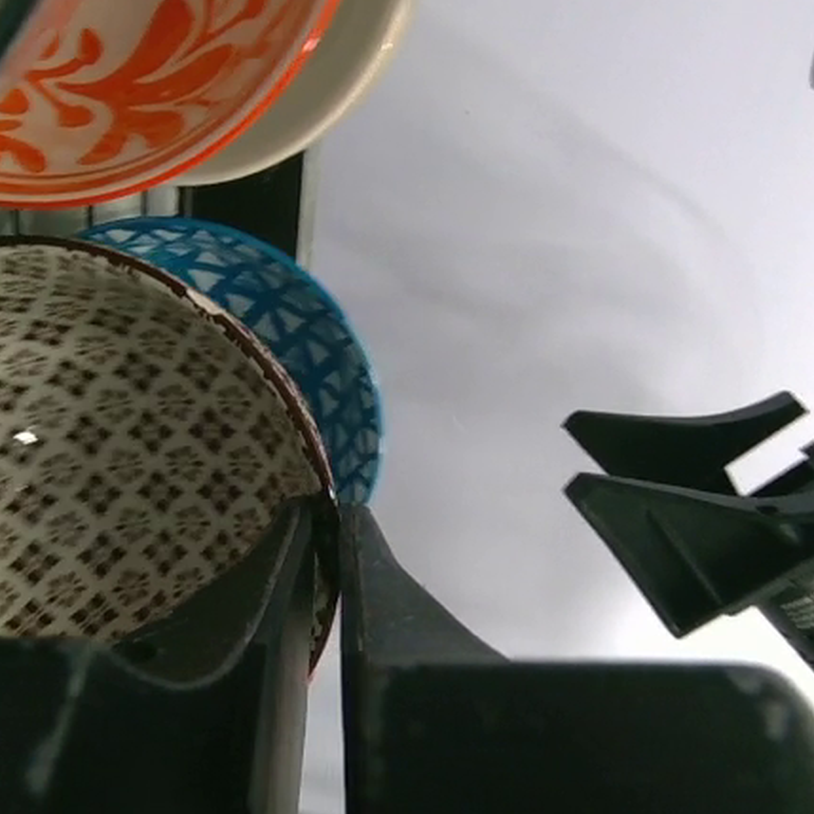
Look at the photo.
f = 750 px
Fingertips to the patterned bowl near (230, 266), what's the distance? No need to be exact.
8 cm
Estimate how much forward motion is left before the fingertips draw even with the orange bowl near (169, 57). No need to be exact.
6 cm
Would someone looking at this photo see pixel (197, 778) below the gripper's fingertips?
yes
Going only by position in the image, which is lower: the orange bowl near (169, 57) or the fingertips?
the fingertips
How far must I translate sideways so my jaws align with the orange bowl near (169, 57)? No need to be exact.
left: 3 cm
